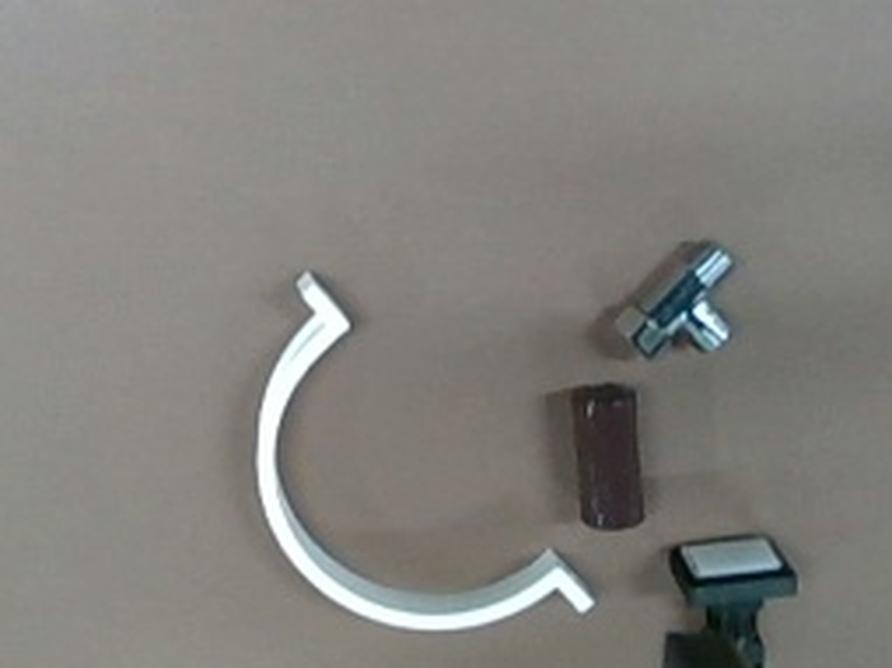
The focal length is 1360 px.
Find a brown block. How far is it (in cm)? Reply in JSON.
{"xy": [610, 456], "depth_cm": 60.5}
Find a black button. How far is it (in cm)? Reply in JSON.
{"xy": [725, 578], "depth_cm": 61.2}
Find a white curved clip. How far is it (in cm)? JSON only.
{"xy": [299, 547], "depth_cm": 61.1}
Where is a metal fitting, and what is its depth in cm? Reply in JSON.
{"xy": [683, 306], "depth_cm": 60.6}
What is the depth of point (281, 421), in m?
0.62
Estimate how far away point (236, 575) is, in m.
0.63
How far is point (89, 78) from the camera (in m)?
0.60
